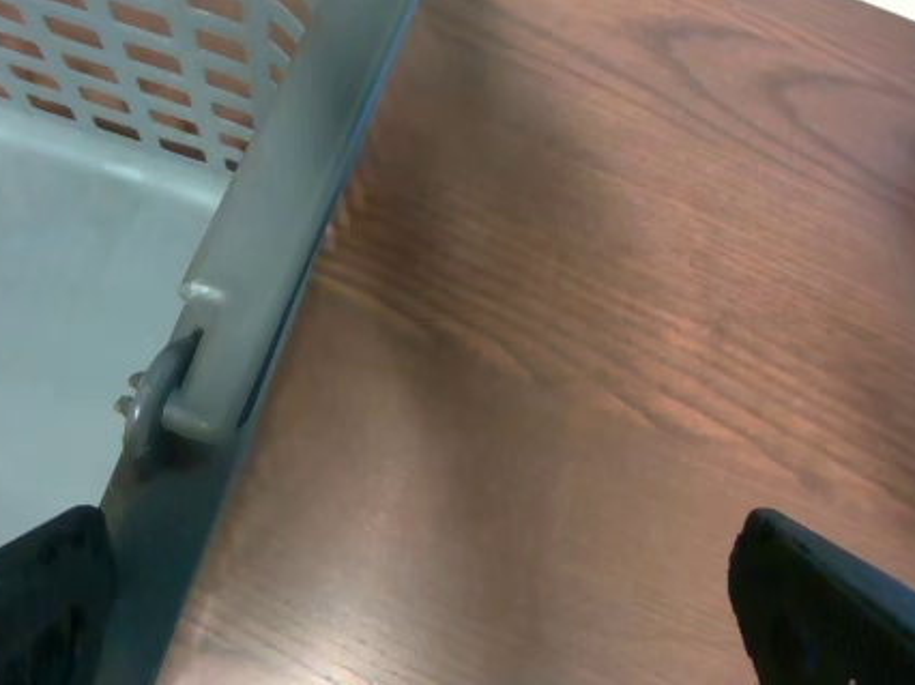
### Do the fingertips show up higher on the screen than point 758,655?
Yes

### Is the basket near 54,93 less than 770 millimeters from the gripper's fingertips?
Yes

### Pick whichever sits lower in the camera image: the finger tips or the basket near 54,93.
The finger tips

